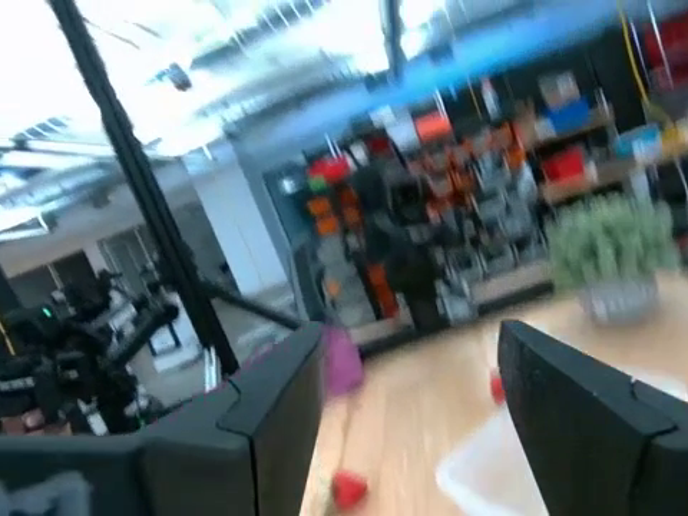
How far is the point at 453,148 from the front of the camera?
2201 millimetres

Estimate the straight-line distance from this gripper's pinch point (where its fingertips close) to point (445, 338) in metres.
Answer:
0.66

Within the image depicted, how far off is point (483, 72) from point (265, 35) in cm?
202.6

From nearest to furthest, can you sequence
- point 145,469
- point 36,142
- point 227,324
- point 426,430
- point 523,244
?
point 145,469
point 426,430
point 227,324
point 523,244
point 36,142

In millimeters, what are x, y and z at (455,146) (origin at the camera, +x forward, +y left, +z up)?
(2198, -535, 533)

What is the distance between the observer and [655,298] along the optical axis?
550 mm

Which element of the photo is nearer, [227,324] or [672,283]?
[672,283]

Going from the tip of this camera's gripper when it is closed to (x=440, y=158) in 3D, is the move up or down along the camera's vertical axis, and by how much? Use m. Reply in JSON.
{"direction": "up", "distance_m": 0.502}

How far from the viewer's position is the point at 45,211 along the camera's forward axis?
15.441 ft

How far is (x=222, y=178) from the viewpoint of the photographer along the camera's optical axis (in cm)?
483.3

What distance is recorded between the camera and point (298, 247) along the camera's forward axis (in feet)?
7.55

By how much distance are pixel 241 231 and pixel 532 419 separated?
4.92 metres

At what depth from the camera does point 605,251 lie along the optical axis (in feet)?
1.72

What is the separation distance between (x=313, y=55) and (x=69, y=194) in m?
2.77

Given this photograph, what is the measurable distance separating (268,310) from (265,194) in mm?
4136

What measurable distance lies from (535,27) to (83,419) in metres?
4.57

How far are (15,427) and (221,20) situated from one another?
3961mm

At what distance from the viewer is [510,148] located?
222.5cm

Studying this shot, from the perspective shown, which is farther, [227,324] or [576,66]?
[576,66]

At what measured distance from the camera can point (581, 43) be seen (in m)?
4.01

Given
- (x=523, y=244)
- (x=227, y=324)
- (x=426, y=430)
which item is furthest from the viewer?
(x=523, y=244)

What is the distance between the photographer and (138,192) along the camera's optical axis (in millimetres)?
749

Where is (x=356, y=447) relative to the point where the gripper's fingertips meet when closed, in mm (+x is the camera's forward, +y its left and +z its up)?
(420, 1, -199)

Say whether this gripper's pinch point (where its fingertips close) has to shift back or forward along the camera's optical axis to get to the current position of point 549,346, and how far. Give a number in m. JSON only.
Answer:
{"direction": "back", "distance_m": 0.022}

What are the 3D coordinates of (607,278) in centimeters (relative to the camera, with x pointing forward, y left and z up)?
(53.9, -31.7, -2.5)

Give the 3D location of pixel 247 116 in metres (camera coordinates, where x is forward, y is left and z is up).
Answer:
(4.700, 0.964, 1.419)

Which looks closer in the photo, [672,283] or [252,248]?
[672,283]
